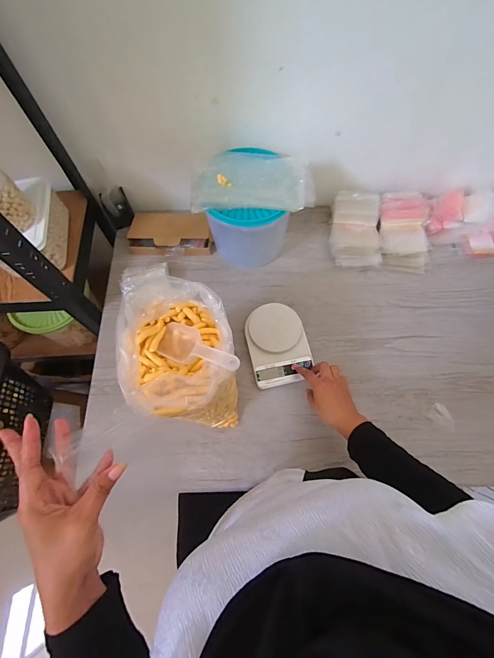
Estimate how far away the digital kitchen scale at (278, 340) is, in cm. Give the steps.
Edges: (268, 303), (289, 384)
True size ≈ 18.3 cm
Apparent size = sqrt((289 - 268)^2 + (384 - 303)^2) = 84 px
Focal length ≈ 330 px
Depth = focal length * true size / apparent size = 330 * 18.3 / 84 = 71.9 cm
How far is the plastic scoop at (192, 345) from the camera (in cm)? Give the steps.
Edges: (162, 337), (240, 363)
True size ≈ 11.9 cm
Apparent size = sqrt((240 - 162)^2 + (363 - 337)^2) = 82 px
Depth = focal length * true size / apparent size = 330 * 11.9 / 82 = 47.9 cm
